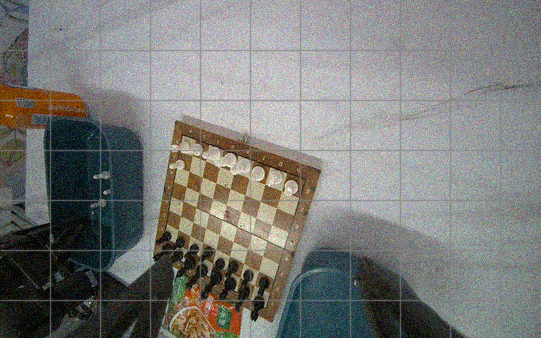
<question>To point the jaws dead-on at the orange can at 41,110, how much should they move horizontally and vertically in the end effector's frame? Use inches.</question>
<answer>14.4 in to the left, 0.6 in up.</answer>
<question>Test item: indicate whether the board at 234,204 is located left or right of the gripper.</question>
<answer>Left.</answer>
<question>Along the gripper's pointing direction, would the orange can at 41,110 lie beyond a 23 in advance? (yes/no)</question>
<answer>No.</answer>
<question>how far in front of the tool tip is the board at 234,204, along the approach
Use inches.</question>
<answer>Approx. 6.7 in.</answer>
